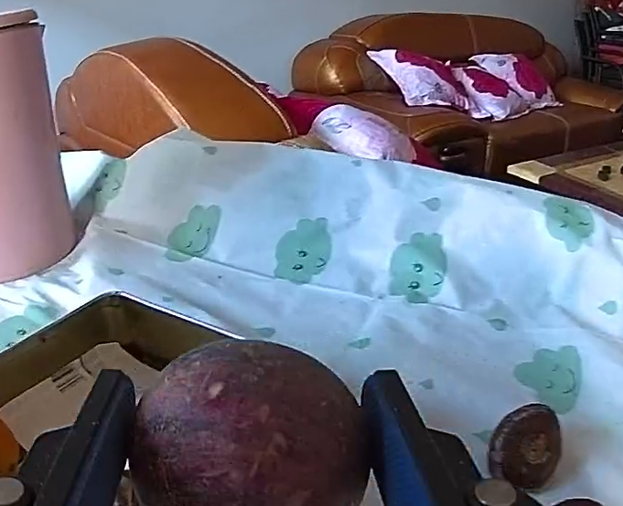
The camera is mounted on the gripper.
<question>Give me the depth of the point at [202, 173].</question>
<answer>Approx. 48.7 cm.</answer>
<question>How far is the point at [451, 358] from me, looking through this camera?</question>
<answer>Approx. 33.4 cm.</answer>
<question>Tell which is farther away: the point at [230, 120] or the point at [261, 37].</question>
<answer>The point at [261, 37].</answer>
